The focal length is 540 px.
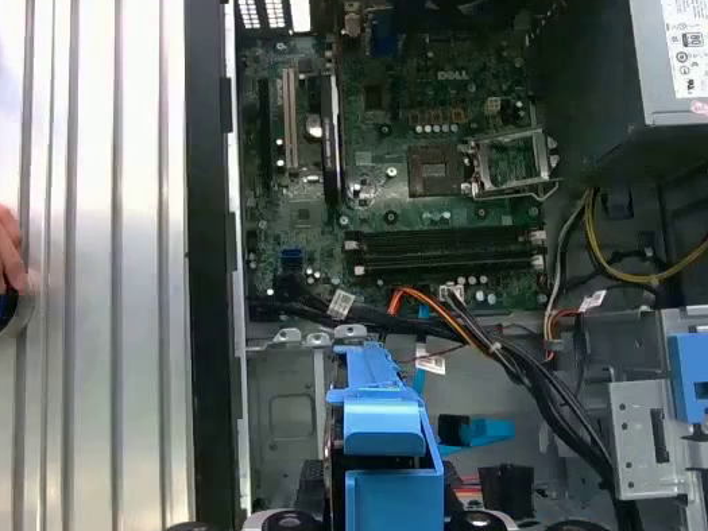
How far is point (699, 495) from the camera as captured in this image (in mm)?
295

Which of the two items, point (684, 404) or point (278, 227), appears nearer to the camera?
point (684, 404)

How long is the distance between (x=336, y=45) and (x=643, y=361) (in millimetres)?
336

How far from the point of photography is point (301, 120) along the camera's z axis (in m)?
0.453

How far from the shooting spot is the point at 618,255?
1.494 ft

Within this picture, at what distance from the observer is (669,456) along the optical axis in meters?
0.298

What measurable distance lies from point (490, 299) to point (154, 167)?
30.9 centimetres

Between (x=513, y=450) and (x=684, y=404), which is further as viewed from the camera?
(x=513, y=450)

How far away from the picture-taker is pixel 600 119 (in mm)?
376

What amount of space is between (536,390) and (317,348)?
0.543ft

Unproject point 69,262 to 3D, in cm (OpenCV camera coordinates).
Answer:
(-24.6, -0.3, 45.4)

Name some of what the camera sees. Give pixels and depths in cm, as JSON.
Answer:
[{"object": "blue rail", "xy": [394, 523], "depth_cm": 11.3}]

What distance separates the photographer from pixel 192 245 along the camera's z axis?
12.13 inches

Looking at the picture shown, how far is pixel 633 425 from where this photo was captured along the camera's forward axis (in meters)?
0.302

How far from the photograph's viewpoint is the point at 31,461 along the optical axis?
1.410 feet

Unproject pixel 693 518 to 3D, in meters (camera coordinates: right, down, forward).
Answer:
(0.188, 0.140, 0.295)

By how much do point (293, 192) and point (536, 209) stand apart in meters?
0.202

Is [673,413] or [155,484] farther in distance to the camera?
[155,484]
